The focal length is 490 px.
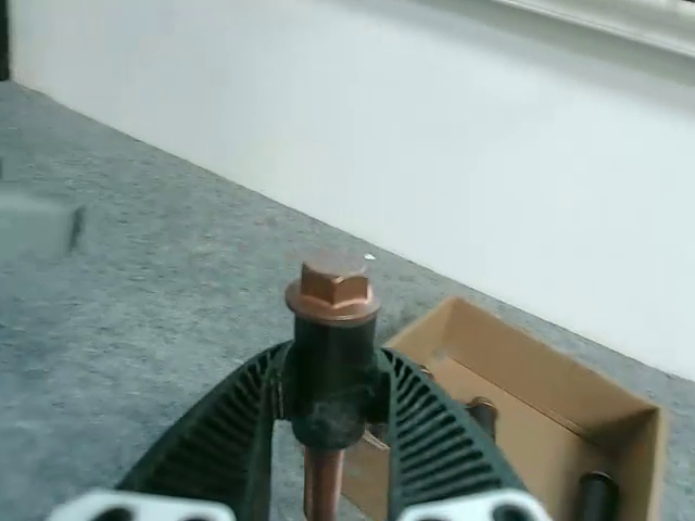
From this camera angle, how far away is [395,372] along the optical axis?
4.49 inches

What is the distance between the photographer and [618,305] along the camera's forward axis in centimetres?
45.1

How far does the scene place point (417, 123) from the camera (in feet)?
1.51

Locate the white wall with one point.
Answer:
(456,141)

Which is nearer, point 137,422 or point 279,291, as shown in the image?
point 137,422

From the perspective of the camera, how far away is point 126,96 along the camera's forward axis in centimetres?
57.2

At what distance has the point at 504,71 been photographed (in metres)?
0.42

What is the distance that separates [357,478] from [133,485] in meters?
0.18

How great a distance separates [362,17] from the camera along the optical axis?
0.45 meters

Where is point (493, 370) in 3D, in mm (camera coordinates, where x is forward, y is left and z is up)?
(350, -95, -79)

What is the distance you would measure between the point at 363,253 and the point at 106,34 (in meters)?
0.38

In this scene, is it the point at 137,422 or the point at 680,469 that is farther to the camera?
the point at 680,469

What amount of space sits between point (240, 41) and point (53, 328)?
334 millimetres

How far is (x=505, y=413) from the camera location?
13.00 inches

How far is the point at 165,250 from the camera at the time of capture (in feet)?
1.32

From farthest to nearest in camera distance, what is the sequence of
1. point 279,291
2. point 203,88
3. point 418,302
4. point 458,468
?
1. point 203,88
2. point 418,302
3. point 279,291
4. point 458,468

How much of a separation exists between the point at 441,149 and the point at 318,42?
0.508 feet

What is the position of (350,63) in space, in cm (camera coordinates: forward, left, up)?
(46.4, 0.9, 18.7)
